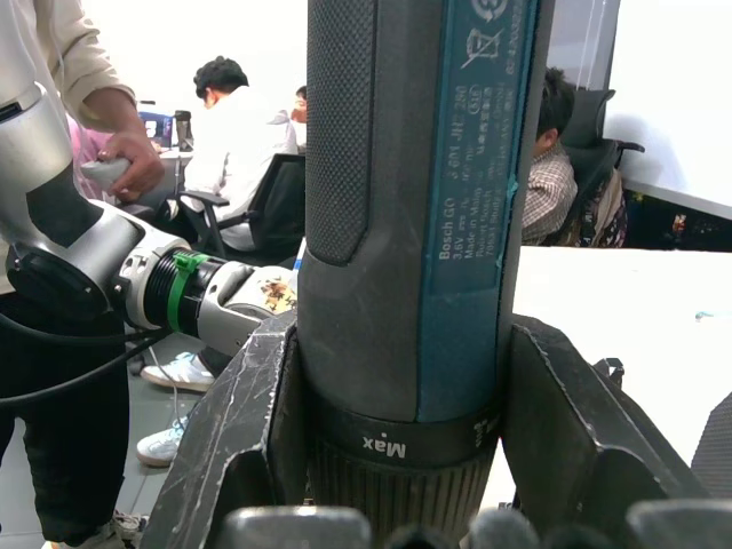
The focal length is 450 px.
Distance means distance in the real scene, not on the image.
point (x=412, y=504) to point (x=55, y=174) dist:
29.0 centimetres.
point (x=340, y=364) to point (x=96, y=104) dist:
74.7 centimetres.
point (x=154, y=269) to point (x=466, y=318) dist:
27.1 centimetres.
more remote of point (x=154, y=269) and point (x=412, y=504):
Point (x=154, y=269).
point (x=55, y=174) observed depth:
26.6 centimetres.
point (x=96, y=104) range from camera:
64.9 centimetres.
